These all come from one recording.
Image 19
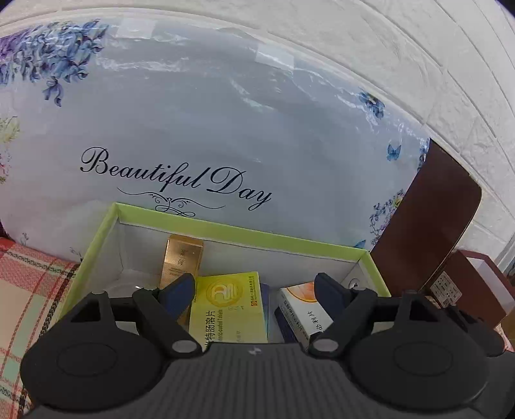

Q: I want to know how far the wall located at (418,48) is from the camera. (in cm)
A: about 15.3 cm
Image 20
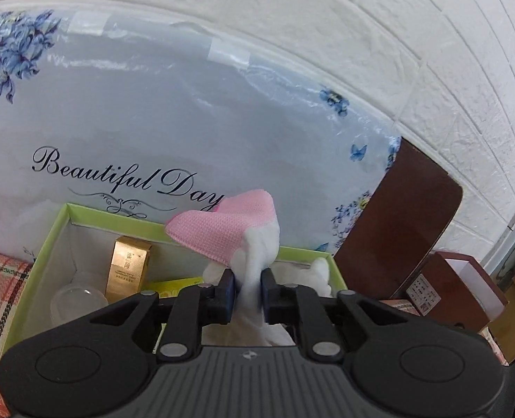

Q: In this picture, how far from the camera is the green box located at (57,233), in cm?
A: about 16.4 cm
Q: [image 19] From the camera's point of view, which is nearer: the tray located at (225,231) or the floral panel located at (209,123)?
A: the floral panel
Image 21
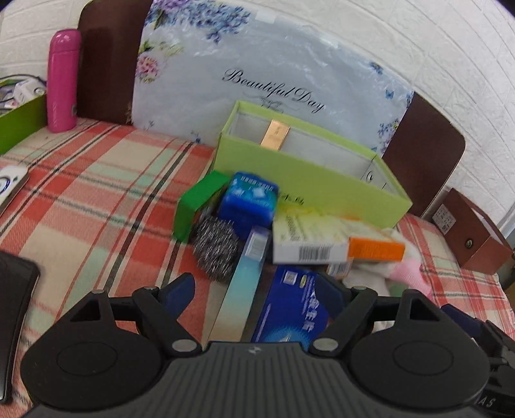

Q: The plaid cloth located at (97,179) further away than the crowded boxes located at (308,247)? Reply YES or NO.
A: YES
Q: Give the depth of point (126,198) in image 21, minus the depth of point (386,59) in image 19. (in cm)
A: 9.0 cm
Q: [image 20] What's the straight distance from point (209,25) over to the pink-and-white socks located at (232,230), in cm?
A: about 15.0 cm
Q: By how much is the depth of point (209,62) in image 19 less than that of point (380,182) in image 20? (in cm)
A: 11.3 cm
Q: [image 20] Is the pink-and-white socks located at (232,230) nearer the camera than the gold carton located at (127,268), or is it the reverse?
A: the pink-and-white socks
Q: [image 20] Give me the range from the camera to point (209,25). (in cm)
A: about 15.5 cm
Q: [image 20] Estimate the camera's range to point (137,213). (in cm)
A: about 20.8 cm
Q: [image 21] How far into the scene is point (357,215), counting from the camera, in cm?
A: about 30.7 cm
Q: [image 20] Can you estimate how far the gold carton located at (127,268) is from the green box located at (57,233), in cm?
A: about 6.8 cm
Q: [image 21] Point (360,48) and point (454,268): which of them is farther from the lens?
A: point (454,268)
